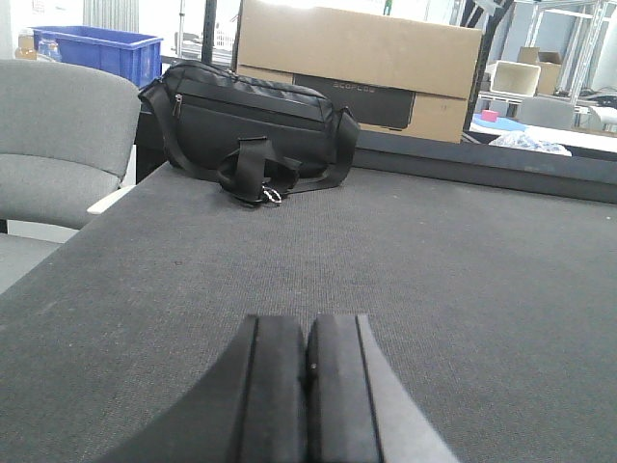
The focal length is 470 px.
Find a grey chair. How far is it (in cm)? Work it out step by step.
Position in the image: (58, 134)
Endpoints: (69, 65), (69, 227)
Span in the image = 227 − 65 = 162 px
True span ≈ 39.7 cm
Depth = focal length × true span ÷ span in the image = 470 × 39.7 ÷ 162 = 115.2 cm
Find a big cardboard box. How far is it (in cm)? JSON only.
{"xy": [358, 57], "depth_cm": 89.6}
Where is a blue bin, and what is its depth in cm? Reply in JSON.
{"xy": [107, 57], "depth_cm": 143.0}
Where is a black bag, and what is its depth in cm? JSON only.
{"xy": [251, 121], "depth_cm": 77.4}
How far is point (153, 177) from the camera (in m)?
0.738
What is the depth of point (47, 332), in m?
0.357
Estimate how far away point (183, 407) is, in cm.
7.5
